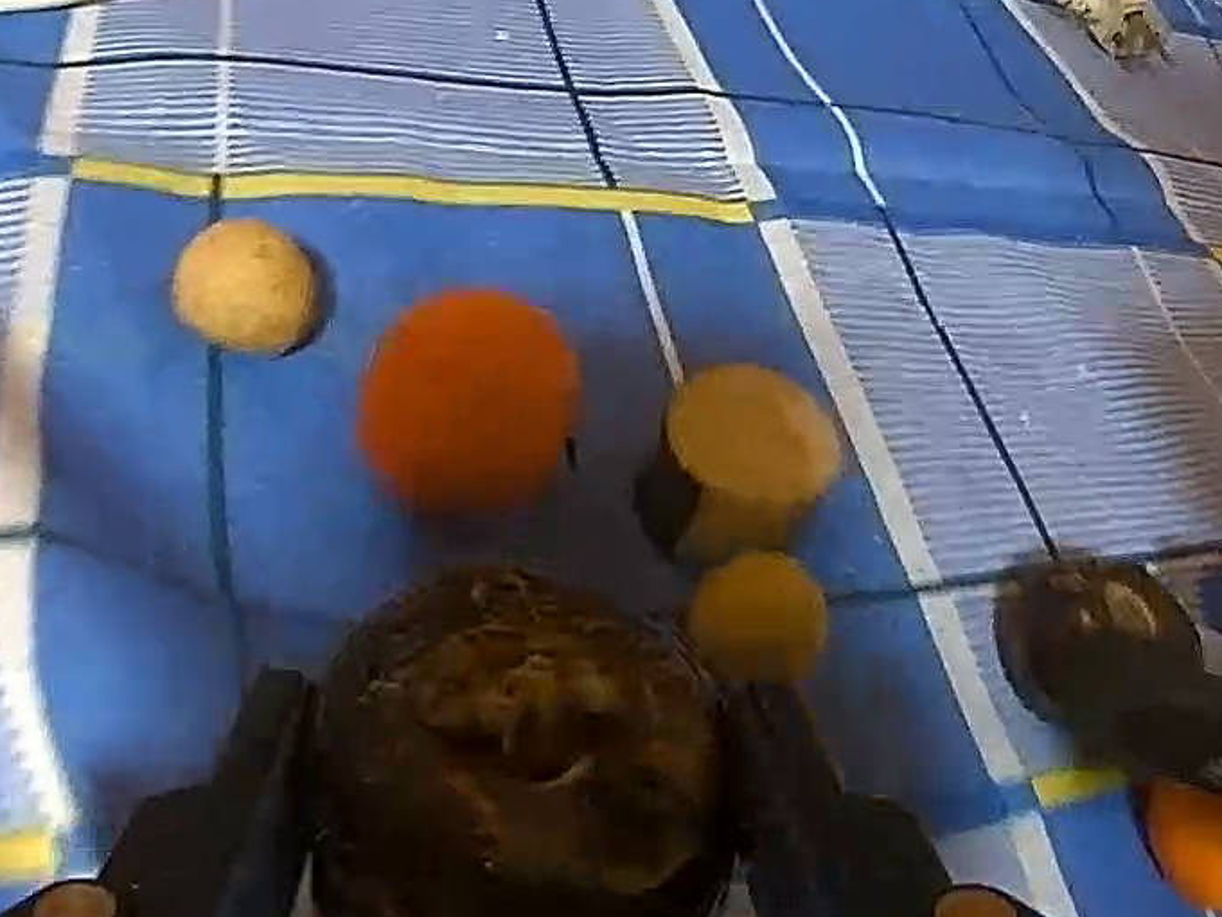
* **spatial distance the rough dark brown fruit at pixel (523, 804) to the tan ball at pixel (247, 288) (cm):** 12.4
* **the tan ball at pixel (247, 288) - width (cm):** 3.0
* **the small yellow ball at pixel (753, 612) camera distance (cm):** 17.7
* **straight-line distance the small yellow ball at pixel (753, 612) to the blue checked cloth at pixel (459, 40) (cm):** 18.6
